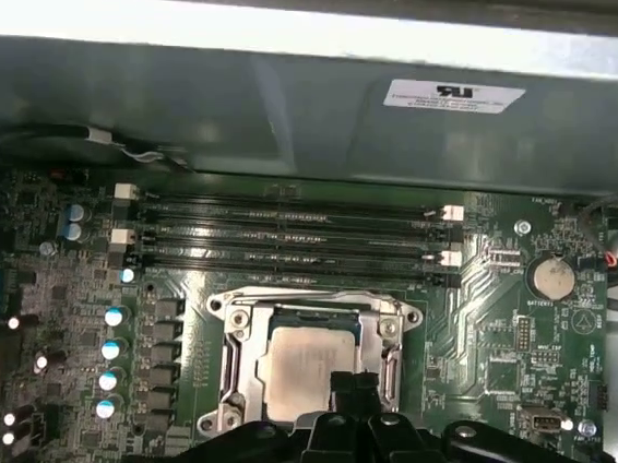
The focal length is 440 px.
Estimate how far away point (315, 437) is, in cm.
10.3
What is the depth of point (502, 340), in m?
0.21
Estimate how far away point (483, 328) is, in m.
0.21
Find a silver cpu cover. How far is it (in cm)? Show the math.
Position in the image: (278, 363)
Opposite edges: (223, 361), (400, 369)
Size in the image = √((400 - 223)² + (369 - 361)²) = 177 px
Actual size ≈ 8.2 cm
Depth = focal length × actual size / size in the image = 440 × 8.2 / 177 = 20.4 cm
